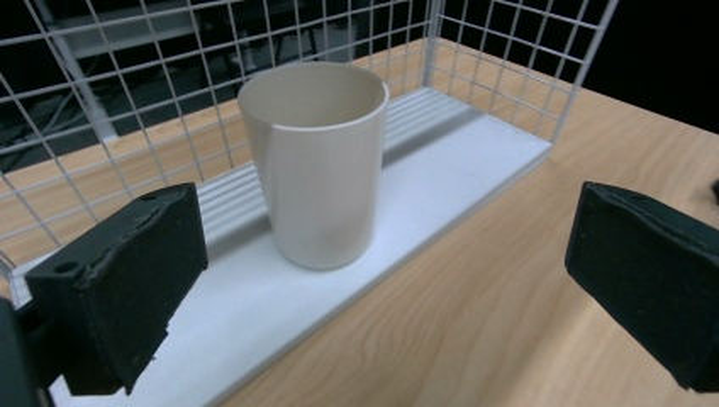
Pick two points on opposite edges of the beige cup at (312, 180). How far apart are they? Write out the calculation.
True size ≈ 11.5 cm
Edges: (312, 63), (312, 267)
Size in pixels = 267 - 63 = 204 px
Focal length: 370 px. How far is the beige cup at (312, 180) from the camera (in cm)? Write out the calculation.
Distance = focal length × true size / size in pixels = 370 × 11.5 / 204 = 20.9 cm
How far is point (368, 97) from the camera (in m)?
0.195
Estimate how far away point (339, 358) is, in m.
0.201
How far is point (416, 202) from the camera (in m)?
0.270
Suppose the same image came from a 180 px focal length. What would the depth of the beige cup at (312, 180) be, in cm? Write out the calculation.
Distance = focal length × true size / size in pixels = 180 × 11.5 / 204 = 10.1 cm
